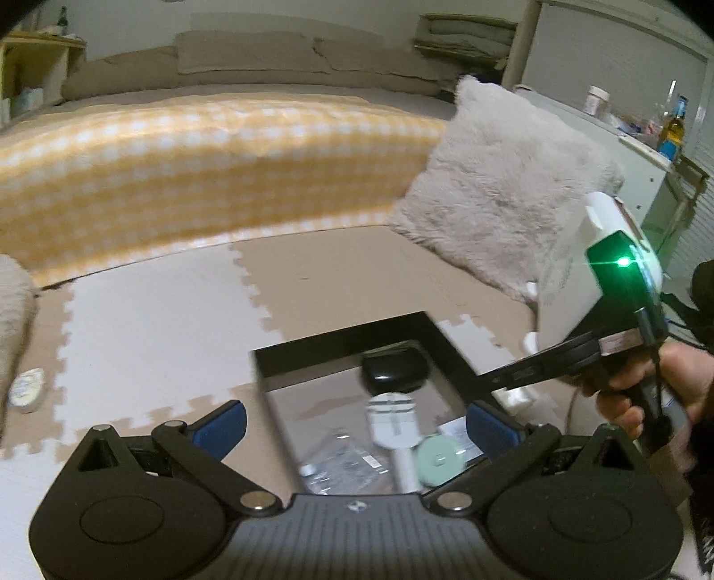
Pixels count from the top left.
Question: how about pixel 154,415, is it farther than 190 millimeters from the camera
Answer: Yes

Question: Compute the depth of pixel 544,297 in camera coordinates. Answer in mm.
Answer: 475

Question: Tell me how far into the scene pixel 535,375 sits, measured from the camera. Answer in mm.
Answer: 209

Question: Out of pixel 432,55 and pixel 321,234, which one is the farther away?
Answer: pixel 432,55

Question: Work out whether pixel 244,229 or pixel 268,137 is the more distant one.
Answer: pixel 244,229

